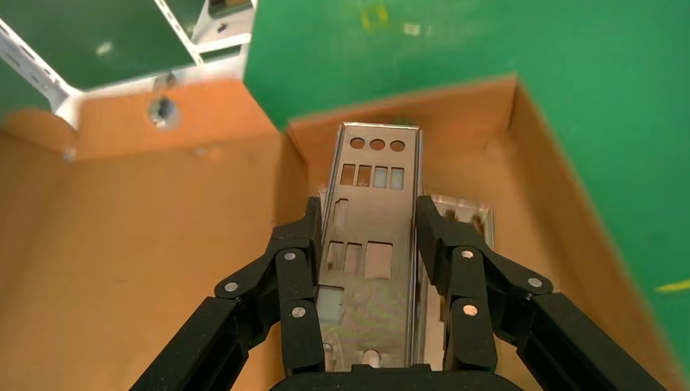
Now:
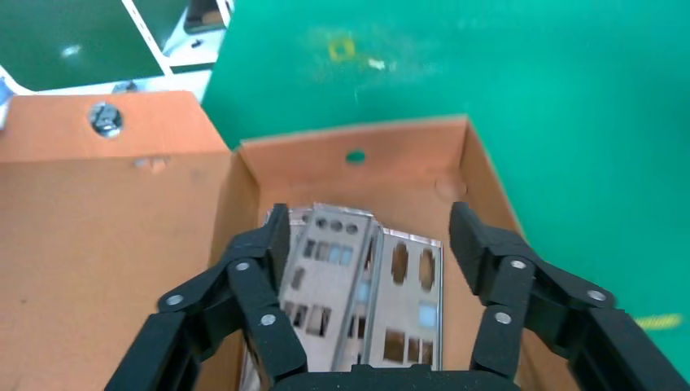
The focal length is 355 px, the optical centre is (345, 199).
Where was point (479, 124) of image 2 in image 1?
[529, 83]
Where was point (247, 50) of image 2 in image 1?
[280, 30]
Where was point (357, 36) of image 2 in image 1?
[389, 1]
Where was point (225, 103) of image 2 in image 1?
[265, 85]
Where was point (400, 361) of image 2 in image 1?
hidden
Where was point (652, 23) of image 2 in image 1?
out of view
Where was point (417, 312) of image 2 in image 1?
hidden
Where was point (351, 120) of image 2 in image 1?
[391, 90]
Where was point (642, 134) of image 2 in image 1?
out of view
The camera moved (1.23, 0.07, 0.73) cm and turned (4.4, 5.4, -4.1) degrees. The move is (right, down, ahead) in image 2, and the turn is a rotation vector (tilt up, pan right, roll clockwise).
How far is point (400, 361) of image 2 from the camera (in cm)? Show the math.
In image 1: hidden, so can't triangulate
Estimated depth ≈ 20.1 cm
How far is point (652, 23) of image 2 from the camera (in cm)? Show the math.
In image 1: out of view, so can't triangulate
Estimated depth ≈ 39.5 cm
